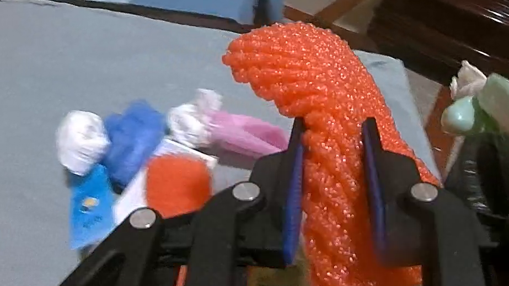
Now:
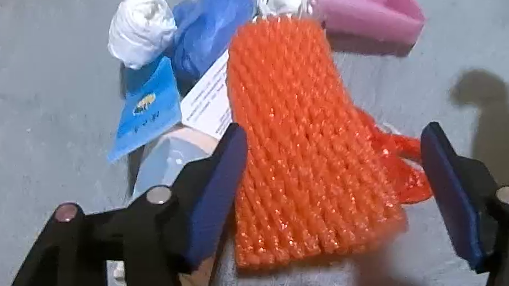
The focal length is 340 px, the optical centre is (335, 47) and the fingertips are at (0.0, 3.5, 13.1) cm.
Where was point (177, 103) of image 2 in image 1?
[114, 210]
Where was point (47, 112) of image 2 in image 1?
[7, 186]
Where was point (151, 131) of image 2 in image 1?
[97, 230]
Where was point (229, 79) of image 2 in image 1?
[147, 198]
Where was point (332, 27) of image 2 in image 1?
[224, 148]
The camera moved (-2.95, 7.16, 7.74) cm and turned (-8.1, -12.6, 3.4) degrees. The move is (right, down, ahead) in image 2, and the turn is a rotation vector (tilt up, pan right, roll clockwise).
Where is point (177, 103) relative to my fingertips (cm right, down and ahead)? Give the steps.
Same point in image 1: (114, 210)
Lens distortion: too large to triangulate
Depth: about 15.9 cm
Right of the camera: about -8.1 cm
Down from the camera: about 2.9 cm
Offset = (right, down, depth) - fingertips = (-8.1, 2.9, 15.9) - (0.0, 3.5, 13.1) = (-8.1, -0.6, 2.8) cm
Between the fingers? no
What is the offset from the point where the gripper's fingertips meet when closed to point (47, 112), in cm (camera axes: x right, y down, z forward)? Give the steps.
Same point in image 1: (7, 186)
Lens distortion: too large to triangulate
Depth: about 20.0 cm
Right of the camera: about -23.8 cm
Down from the camera: about 5.4 cm
Offset = (right, down, depth) - fingertips = (-23.8, 5.4, 20.0) - (0.0, 3.5, 13.1) = (-23.8, 1.9, 6.9) cm
Between the fingers? no
